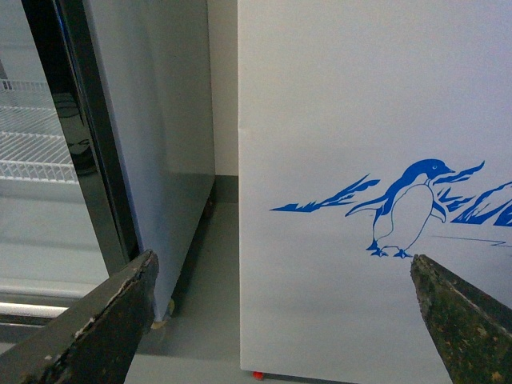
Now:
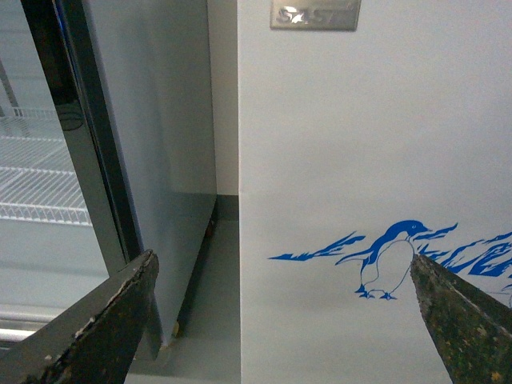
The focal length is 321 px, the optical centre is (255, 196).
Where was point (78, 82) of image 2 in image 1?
[74, 69]
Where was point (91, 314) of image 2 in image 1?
on the gripper
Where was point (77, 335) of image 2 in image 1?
on the gripper
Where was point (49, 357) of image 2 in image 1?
on the gripper
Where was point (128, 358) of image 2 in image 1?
on the gripper
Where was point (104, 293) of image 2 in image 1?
on the gripper
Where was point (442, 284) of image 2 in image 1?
on the gripper
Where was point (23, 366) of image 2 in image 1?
on the gripper
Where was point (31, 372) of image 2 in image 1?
on the gripper
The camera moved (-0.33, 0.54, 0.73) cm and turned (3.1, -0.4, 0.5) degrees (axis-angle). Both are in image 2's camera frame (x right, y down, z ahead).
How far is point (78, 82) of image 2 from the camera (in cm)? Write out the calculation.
Same point in image 1: (74, 69)
Lens distortion: small
Corrected for the turn = (74, 69) rotated by (-3.1, 0.4, -0.5) degrees = (79, 91)
Parallax in y = 91 - 82 = 9 px, too small to triangulate
Depth by eye ≈ 29.7 cm
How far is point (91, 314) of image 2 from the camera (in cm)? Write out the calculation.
Same point in image 1: it moves with the camera, so can't triangulate
Depth by eye ≈ 7.0 cm
